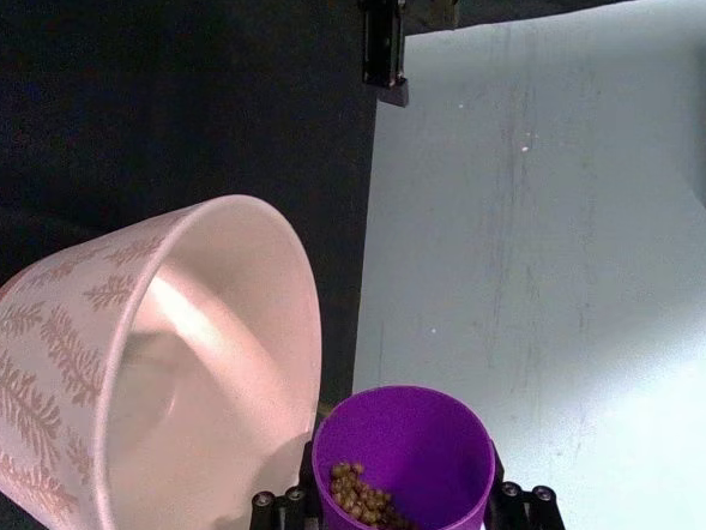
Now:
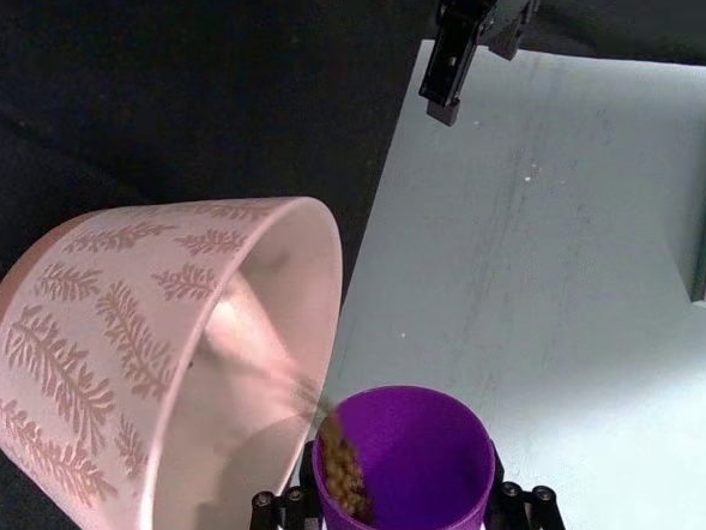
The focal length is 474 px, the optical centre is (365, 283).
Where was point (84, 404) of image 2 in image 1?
[38, 424]
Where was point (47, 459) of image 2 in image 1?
[25, 487]
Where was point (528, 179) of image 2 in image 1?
[525, 149]
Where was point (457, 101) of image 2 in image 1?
[403, 80]
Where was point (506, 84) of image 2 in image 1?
[483, 61]
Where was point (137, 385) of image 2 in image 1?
[76, 395]
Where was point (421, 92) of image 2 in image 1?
[364, 80]
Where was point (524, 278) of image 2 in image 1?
[543, 248]
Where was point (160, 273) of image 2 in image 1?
[89, 290]
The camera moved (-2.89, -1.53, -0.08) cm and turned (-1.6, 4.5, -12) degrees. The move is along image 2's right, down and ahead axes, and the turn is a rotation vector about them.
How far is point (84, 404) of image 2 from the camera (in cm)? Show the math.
In image 1: (38, 424)
Lens distortion: small
With the camera's turn undone = (38, 424) rotated by (1.6, -4.5, 12) degrees = (-40, 339)
Shift in x = -40 - 84 = -124 px
Pixels from centre = -40 - 365 = -405 px
Depth = (focal length * move right - pixels from centre * move ahead) / shift = (474 * (-2.89) - (-405) * (-0.08)) / (-124) = (-1369.86 - 32.4) / (-124) = -1402.26 / (-124) = 11.3 cm
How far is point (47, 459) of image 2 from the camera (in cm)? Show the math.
In image 1: (25, 487)
Lens distortion: small
With the camera's turn undone = (25, 487) rotated by (1.6, -4.5, 12) degrees = (-68, 402)
Shift in x = -68 - 47 = -115 px
Pixels from centre = -68 - 365 = -433 px
Depth = (focal length * move right - pixels from centre * move ahead) / shift = (474 * (-2.89) - (-433) * (-0.08)) / (-115) = (-1369.86 - 34.64) / (-115) = -1404.5 / (-115) = 12.2 cm
